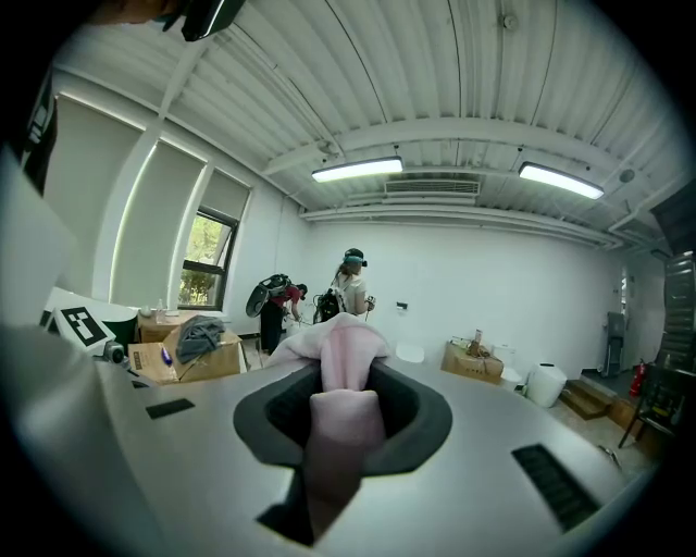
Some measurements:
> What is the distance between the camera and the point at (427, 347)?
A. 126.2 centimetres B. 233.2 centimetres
B
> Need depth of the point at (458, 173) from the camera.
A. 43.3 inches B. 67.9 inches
B
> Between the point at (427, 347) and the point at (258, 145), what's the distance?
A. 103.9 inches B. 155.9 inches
B
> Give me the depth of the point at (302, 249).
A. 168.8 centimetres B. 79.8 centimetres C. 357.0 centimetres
C
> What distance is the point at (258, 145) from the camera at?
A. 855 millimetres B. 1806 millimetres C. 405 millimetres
B
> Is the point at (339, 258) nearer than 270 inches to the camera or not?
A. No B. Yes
B
